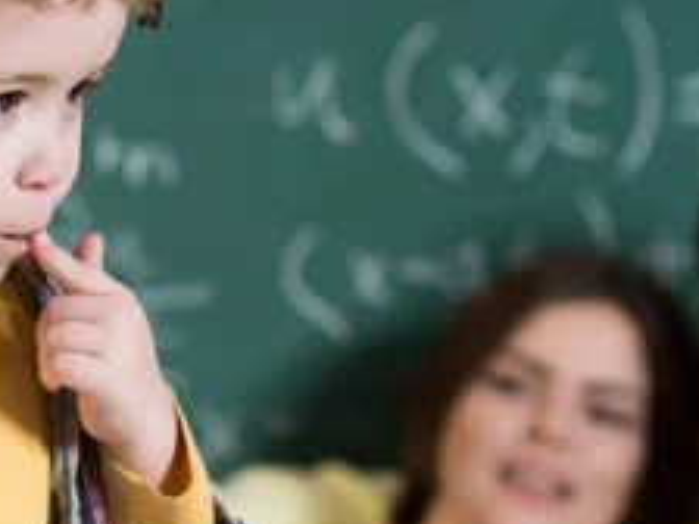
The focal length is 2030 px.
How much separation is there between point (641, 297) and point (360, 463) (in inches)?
15.1

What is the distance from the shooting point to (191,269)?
2183mm

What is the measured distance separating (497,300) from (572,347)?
0.34 ft

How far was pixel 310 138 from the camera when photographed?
2.18 meters

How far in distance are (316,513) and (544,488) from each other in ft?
0.95

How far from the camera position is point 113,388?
1.09 meters

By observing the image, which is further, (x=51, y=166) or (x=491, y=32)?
(x=491, y=32)

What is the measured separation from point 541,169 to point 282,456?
429 mm

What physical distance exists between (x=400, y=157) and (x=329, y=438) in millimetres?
326

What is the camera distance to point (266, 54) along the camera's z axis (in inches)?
84.7

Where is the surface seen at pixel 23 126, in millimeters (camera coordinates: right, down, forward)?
(-166, -69, 1026)

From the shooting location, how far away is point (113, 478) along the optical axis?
1160 millimetres

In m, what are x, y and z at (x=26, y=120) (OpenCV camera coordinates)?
(-0.16, -0.07, 1.03)

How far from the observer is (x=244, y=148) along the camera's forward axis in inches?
85.1

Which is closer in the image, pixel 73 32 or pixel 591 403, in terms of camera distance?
pixel 73 32

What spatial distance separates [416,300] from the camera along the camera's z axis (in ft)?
7.41

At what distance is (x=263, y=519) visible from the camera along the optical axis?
2.12m

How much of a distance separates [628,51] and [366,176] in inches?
12.7

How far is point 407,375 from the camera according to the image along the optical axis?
228 cm

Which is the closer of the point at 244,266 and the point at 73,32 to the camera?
the point at 73,32

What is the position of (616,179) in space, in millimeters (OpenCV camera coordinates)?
(296, -92, 2290)
